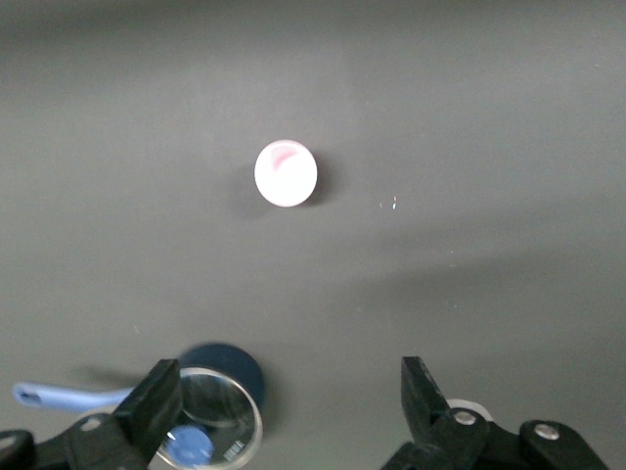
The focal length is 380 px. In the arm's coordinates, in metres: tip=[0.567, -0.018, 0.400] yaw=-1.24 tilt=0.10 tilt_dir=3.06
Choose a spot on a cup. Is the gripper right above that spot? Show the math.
Cup: at (287, 174)
Where the gripper would land: (320, 232)
Offset right in the image ≈ -0.040 m
Offset up in the image ≈ 0.084 m
Image right, in the arm's axes = (cos(yaw), sin(yaw)) = (cos(-1.24), sin(-1.24)) = (0.325, -0.946)
Image up, in the arm's axes = (-sin(yaw), cos(yaw)) = (0.946, 0.325)
Move = offset right × image right + offset up × image up = -0.040 × (0.325, -0.946) + 0.084 × (0.946, 0.325) = (0.066, 0.065) m
Goal = tip + move = (0.567, -0.018) + (0.066, 0.065) = (0.633, 0.047) m
Length of the move = √(0.066² + 0.065²) = 0.093 m
Lined up (within 0.02 m)? 0.093 ≥ 0.02, so no
